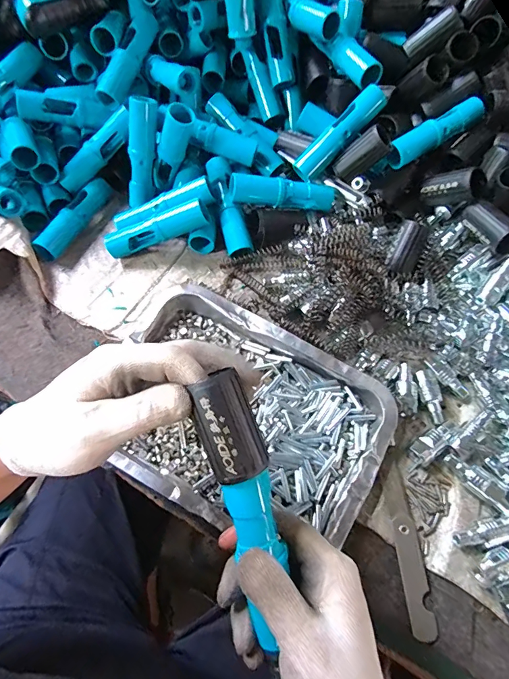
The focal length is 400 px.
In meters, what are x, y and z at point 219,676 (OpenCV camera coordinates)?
(-0.037, 0.352, 0.422)

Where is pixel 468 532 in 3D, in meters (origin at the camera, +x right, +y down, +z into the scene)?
(0.178, 0.160, 0.334)

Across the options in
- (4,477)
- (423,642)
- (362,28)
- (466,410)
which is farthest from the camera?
(362,28)

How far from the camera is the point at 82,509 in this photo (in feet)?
1.76

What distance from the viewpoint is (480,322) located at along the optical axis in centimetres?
40.8

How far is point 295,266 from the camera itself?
455 millimetres

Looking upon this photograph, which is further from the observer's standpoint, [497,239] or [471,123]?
[471,123]

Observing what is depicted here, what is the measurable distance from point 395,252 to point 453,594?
32.6cm

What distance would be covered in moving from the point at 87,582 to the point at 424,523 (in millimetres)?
393

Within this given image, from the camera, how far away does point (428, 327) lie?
0.43m

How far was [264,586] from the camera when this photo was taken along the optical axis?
0.21m

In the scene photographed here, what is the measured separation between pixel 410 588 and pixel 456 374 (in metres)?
0.20

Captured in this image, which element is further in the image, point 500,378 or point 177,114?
point 177,114

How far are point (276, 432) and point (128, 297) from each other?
0.748 ft

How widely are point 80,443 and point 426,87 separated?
21.27 inches

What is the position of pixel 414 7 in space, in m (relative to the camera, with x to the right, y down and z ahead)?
(0.197, -0.409, 0.497)

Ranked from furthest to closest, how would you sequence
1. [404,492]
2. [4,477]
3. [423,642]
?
[404,492] > [423,642] > [4,477]

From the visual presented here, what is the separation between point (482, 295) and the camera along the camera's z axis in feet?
1.38

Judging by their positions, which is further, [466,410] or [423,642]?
[466,410]

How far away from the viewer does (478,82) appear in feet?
1.55

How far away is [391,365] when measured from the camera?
40.5 cm

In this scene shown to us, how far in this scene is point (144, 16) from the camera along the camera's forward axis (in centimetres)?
48.1
